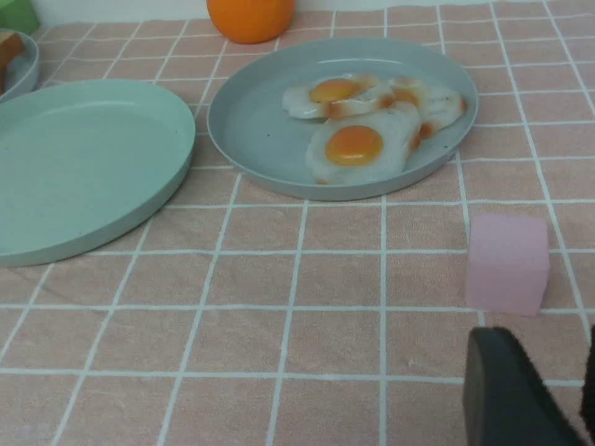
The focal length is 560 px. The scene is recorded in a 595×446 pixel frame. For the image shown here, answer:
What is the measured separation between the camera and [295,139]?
1.296 feet

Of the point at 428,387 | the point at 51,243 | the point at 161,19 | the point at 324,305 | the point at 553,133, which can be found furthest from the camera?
the point at 161,19

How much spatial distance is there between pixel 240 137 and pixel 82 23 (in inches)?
11.49

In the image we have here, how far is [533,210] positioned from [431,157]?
2.72 inches

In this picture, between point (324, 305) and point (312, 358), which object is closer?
point (312, 358)

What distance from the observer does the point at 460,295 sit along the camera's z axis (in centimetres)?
28.2

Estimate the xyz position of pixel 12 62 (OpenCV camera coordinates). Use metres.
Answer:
(-0.251, -0.141, 0.513)

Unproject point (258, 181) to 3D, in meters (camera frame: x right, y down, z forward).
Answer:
(-0.025, -0.026, 0.354)

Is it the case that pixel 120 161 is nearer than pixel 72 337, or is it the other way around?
pixel 72 337

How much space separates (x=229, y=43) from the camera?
518 mm

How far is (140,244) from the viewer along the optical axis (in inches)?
13.35

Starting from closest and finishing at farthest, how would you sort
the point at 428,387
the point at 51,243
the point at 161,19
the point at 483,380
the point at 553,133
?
the point at 483,380 → the point at 428,387 → the point at 51,243 → the point at 553,133 → the point at 161,19

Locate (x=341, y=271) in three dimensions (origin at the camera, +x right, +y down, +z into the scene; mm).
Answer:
(24, 26, 304)

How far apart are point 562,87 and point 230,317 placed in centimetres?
29.3

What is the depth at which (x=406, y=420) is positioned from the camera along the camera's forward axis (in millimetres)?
238

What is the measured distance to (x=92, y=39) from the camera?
0.56 metres

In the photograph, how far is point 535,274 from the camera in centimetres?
24.7

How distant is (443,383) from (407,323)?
3.6 centimetres

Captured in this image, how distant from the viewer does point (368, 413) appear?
9.57 inches

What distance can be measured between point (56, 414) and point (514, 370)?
0.766ft

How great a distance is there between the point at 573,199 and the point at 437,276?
0.10m

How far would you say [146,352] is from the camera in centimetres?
28.2

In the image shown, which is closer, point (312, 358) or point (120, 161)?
point (312, 358)
